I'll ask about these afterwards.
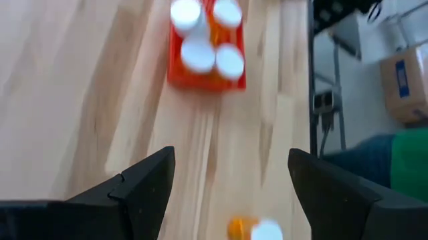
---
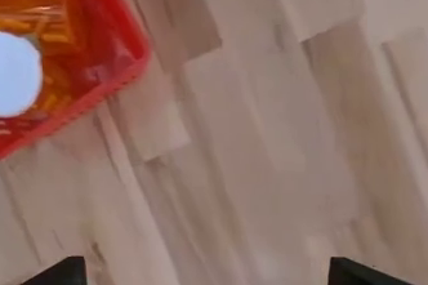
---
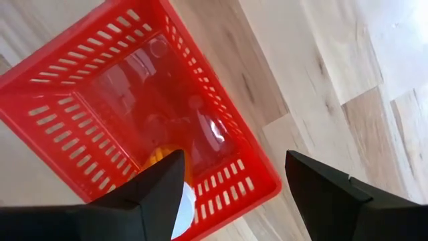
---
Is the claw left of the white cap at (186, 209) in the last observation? nope
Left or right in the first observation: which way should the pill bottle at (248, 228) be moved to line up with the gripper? left
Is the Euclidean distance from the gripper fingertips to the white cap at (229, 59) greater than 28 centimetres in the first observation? nope
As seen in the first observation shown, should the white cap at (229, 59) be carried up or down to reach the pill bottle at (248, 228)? down
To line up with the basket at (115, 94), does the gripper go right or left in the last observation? left
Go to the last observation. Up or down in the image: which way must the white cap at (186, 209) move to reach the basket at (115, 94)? up
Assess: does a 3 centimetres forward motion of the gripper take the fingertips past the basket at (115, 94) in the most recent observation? nope
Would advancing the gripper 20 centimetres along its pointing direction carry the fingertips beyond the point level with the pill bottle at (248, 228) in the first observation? yep
